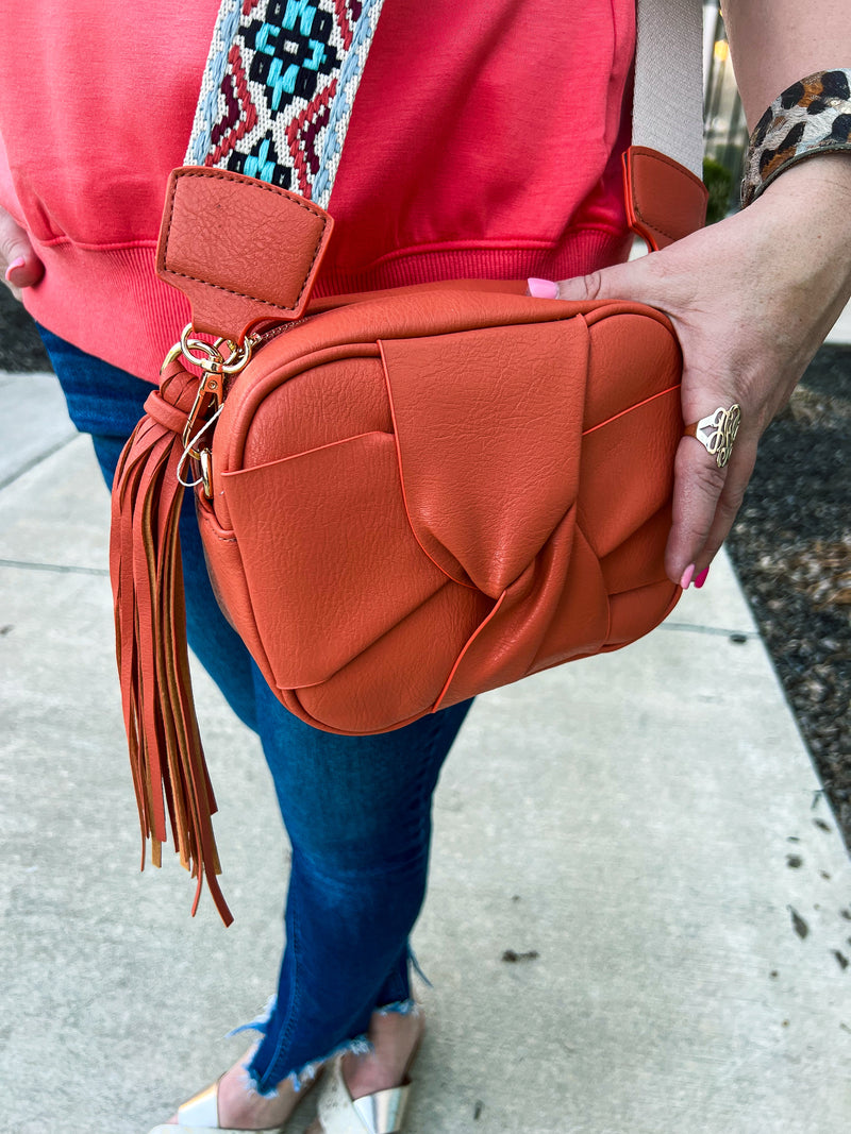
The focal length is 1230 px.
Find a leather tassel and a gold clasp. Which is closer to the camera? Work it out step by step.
Leather tassel: pixel (160, 638), depth ≈ 54.2 cm
Gold clasp: pixel (205, 393), depth ≈ 48.2 cm
Compare the depths: 48.2 < 54.2
Closer: gold clasp
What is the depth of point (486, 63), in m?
0.50
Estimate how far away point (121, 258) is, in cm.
52.8
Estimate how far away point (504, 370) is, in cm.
49.1
